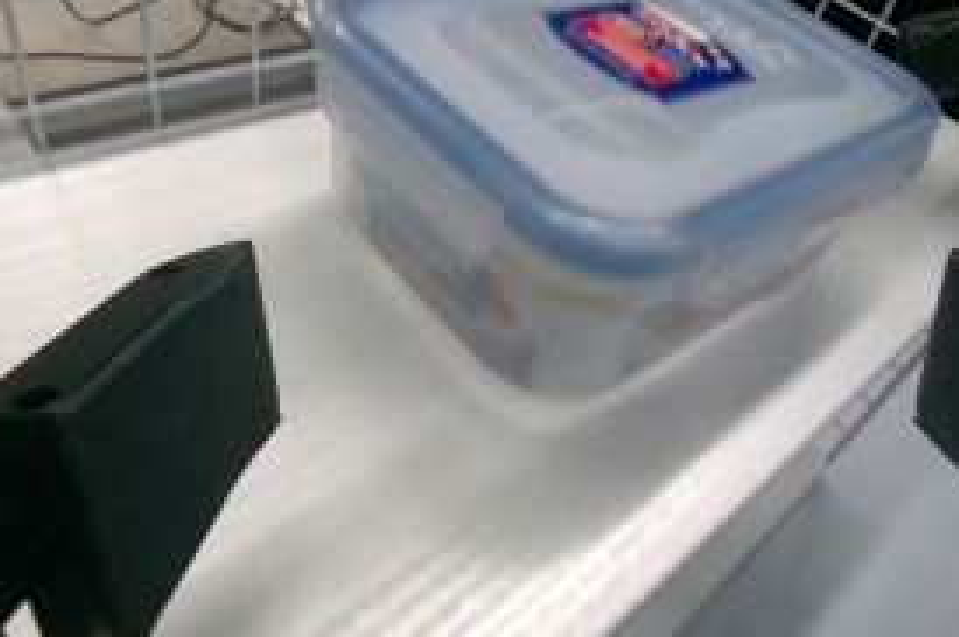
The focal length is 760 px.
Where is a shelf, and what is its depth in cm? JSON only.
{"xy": [383, 565], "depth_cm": 11.9}
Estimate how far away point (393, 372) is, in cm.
14.7
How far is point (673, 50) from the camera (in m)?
0.166
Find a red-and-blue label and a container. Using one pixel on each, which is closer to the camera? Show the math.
Red-and-blue label: pixel (656, 43), depth ≈ 16.7 cm
Container: pixel (610, 159), depth ≈ 12.8 cm
Comparison: 12.8 < 16.7
Answer: container
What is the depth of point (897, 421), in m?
0.465
